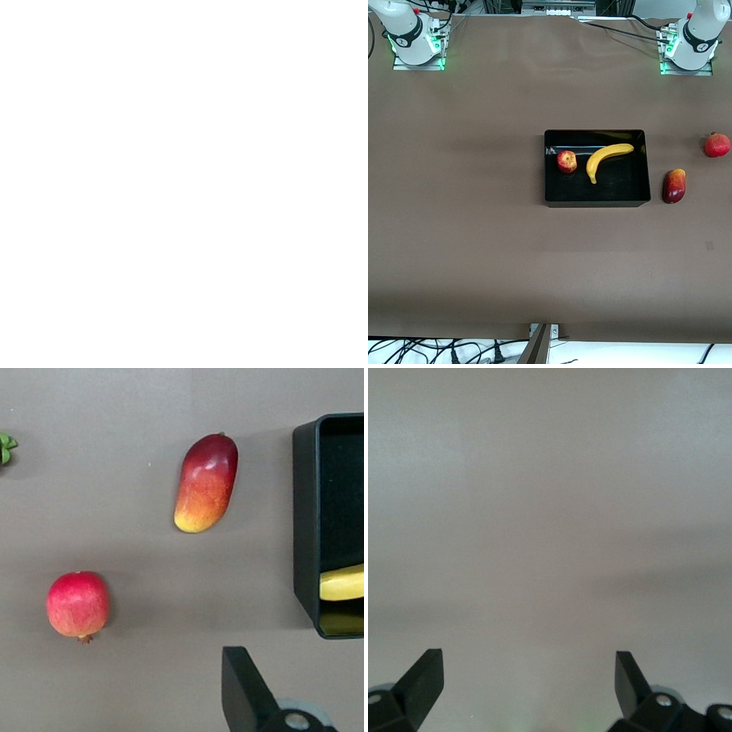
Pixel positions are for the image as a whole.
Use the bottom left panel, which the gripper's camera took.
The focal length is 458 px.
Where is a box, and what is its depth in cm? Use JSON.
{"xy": [305, 528], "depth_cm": 52.6}
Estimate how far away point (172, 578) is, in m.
0.589
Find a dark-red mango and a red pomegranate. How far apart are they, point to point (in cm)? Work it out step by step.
Dark-red mango: pixel (206, 484), depth ≈ 52.1 cm
Red pomegranate: pixel (78, 605), depth ≈ 53.1 cm
Difference across the image ≈ 20.4 cm
Depth difference = 53.1 − 52.1 = 1.0 cm
Total distance = √(difference across the image² + depth difference²) = √(20.4² + 1.0²) = 20.4 cm
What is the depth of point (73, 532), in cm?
58.6
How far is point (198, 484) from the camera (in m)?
0.523
